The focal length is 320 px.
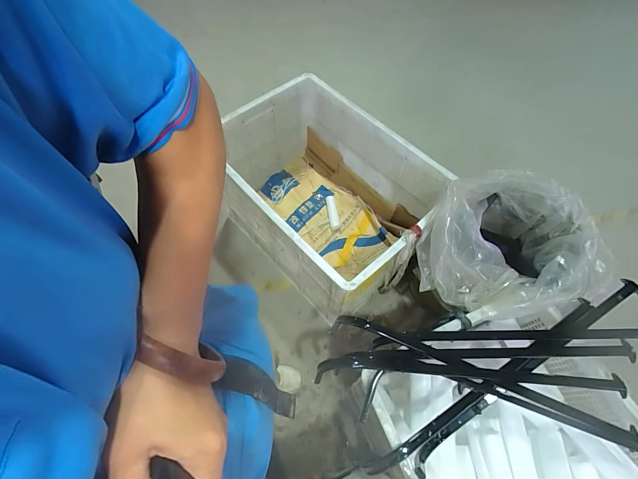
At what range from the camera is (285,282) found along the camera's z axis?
144.7cm

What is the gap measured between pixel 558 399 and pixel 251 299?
2.665 ft

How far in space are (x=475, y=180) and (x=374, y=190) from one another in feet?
1.844

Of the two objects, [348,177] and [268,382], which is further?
[348,177]

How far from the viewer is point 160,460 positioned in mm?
187

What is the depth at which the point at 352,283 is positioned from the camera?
90.5 centimetres

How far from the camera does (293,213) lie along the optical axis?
1569 mm

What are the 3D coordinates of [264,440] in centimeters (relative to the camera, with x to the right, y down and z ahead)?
(-6.2, 23.0, 37.0)

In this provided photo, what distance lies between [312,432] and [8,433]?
1212 millimetres

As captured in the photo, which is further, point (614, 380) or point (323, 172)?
point (323, 172)

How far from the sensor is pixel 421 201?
4.325 feet

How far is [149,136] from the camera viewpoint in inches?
9.36

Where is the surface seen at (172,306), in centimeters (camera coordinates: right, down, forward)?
(-9.8, 4.5, 21.6)

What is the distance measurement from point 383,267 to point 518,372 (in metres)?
0.478

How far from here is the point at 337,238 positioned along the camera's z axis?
5.039 ft

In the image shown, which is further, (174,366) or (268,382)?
(268,382)

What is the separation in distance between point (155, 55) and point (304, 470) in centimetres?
128.2

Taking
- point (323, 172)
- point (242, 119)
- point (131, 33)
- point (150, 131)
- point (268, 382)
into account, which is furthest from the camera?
point (323, 172)

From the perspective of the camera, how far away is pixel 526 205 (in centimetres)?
101.8

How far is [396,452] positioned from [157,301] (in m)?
0.714

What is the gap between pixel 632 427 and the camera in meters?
0.754

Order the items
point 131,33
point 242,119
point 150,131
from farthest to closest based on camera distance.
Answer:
point 242,119 > point 150,131 > point 131,33

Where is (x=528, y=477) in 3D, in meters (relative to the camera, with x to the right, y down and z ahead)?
(0.509, 0.579, 0.785)
